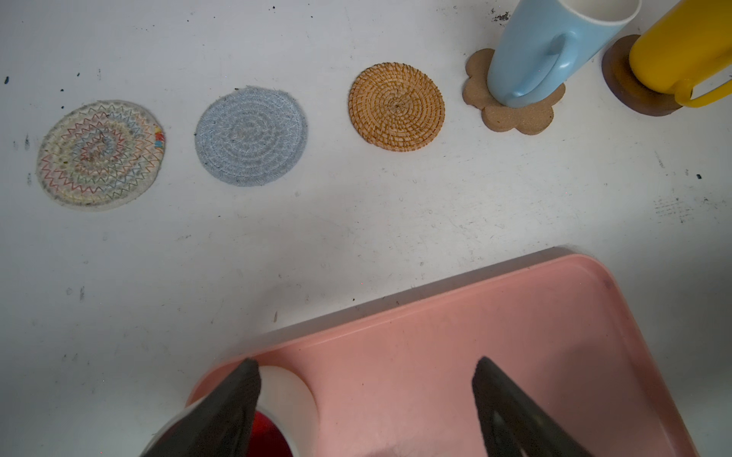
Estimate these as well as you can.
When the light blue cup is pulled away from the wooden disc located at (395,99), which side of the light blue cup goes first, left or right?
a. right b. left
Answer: a.
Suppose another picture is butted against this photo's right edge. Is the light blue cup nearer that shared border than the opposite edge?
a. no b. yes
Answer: b.
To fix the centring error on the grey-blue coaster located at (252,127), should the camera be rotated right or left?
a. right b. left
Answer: b.
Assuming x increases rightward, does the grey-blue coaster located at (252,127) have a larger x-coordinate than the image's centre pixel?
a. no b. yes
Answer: a.
